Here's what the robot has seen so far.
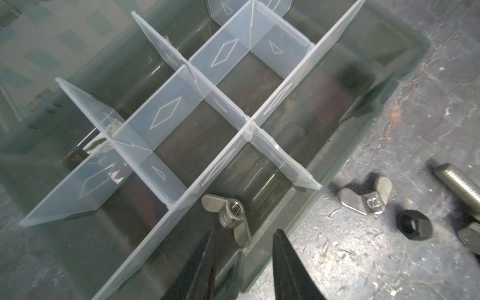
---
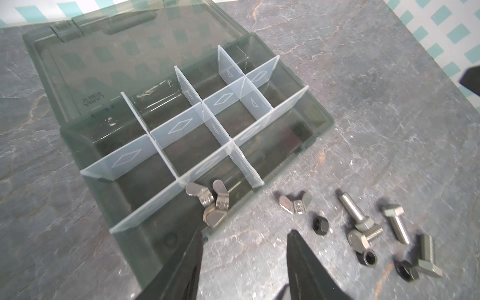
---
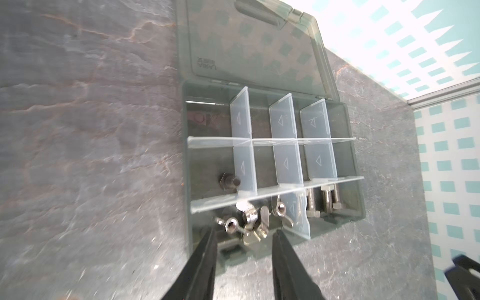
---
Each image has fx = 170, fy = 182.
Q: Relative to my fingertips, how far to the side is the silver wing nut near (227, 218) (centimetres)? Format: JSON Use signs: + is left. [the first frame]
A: {"left_cm": 1.1}
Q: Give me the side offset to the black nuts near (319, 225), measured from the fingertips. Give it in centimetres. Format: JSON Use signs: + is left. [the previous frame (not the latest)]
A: {"left_cm": -10.9}
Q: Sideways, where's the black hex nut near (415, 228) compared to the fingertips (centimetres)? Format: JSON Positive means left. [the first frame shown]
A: {"left_cm": -14.4}
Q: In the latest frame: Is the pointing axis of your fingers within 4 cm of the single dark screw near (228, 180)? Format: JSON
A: {"value": false}
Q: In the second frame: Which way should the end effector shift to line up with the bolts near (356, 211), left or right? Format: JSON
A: {"value": "right"}
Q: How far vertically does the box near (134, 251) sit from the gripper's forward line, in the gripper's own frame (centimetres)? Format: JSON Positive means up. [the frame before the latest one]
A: {"up_cm": -8.2}
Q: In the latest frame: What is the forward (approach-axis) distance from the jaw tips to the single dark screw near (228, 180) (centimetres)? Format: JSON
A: {"value_cm": 11.7}
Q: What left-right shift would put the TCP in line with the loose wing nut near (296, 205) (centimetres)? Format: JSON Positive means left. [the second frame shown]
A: {"left_cm": -7.6}
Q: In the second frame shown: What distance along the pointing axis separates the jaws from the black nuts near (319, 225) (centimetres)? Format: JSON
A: {"value_cm": 10.0}
